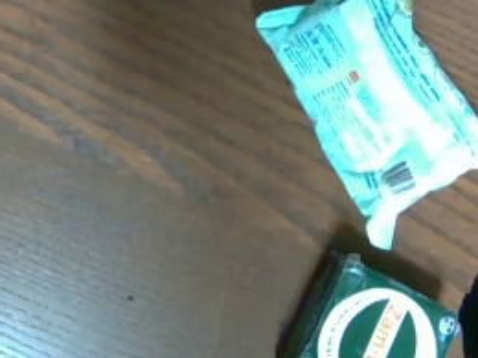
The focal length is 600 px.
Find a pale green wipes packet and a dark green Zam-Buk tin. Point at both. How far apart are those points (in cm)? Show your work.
Pale green wipes packet: at (405, 138), depth ≈ 27.2 cm
Dark green Zam-Buk tin: at (372, 335), depth ≈ 26.9 cm
Gap in the image plane ≈ 9.0 cm
Depth gap = 27.2 - 26.9 = 0.3 cm
Distance = √(gap in the image plane² + depth gap²) = √(9.0² + 0.3²) = 9.0 cm
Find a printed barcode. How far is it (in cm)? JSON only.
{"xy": [399, 179], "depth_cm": 27.2}
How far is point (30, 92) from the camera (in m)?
0.29
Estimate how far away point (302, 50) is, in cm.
28.5
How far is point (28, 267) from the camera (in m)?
0.28
